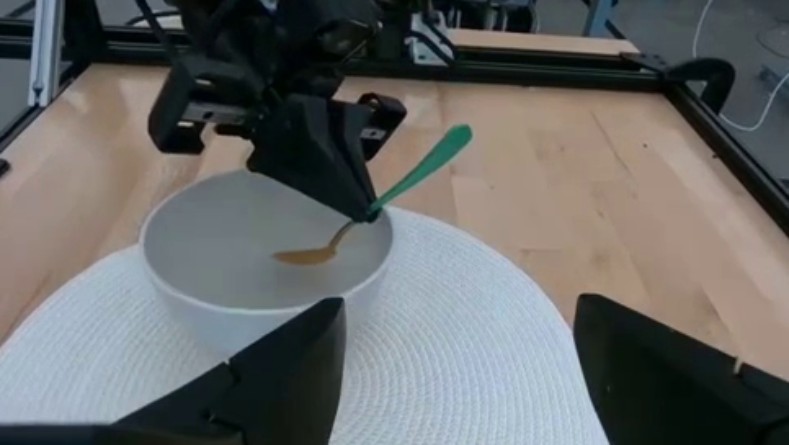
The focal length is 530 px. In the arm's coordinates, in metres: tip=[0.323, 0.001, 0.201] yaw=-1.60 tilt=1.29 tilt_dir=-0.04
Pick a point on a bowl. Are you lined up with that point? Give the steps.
Bowl: pixel (236, 220)
Spot straight below the gripper: below the image
Offset right in the image ~ -0.120 m
Offset up in the image ~ 0.208 m
Image right, in the arm's axes = (cos(yaw), sin(yaw)) = (cos(-1.60), sin(-1.60)) = (-0.029, -1.000)
Image up, in the arm's axes = (-sin(yaw), cos(yaw)) = (1.000, -0.029)
Move = offset right * image right + offset up * image up = -0.120 * (-0.029, -1.000) + 0.208 * (1.000, -0.029) = (0.211, 0.114) m
New position = tip + move = (0.323, 0.001) + (0.211, 0.114) = (0.534, 0.115) m
Length of the move = sqrt(0.211**2 + 0.114**2) = 0.240 m
Lined up (within 0.02 m)? 0.240 >= 0.02, so no
